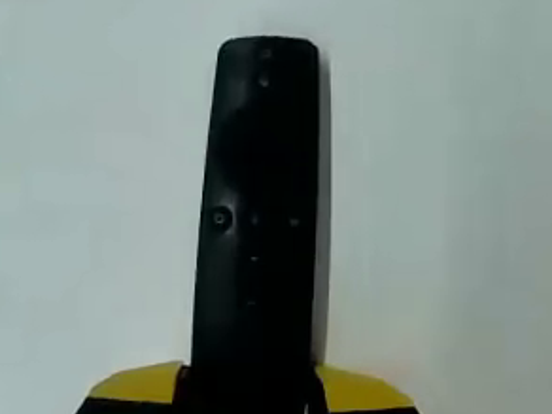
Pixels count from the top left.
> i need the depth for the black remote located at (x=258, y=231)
11.3 centimetres
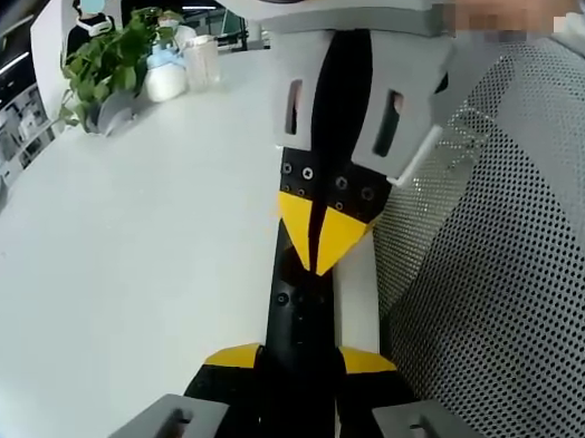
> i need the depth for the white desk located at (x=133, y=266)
16.4 centimetres
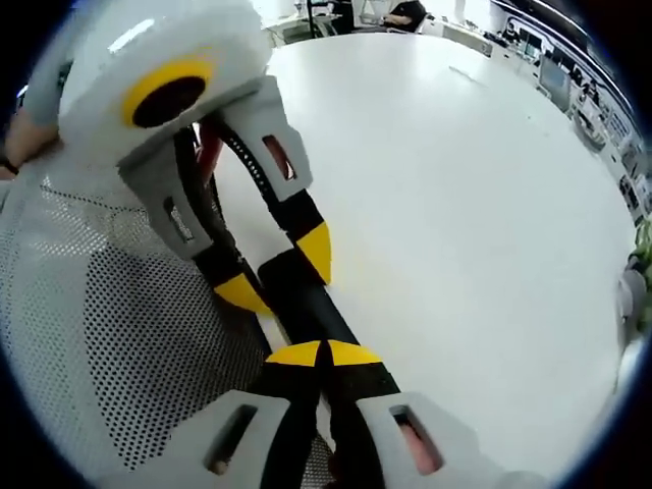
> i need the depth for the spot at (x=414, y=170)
19.8 centimetres
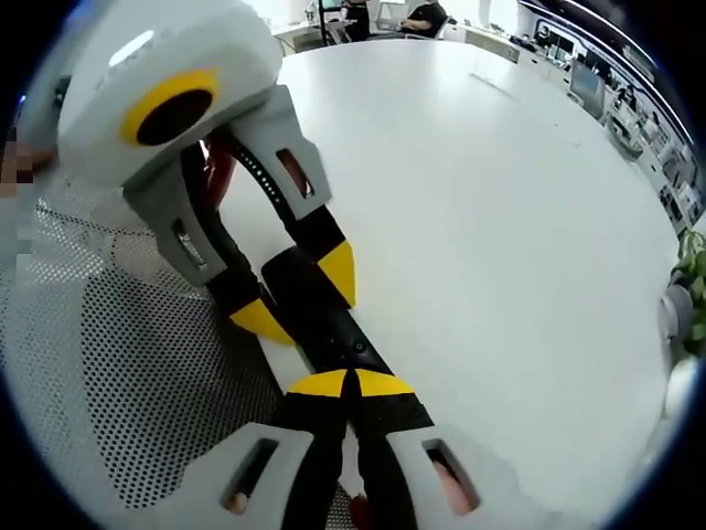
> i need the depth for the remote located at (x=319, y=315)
15.5 centimetres
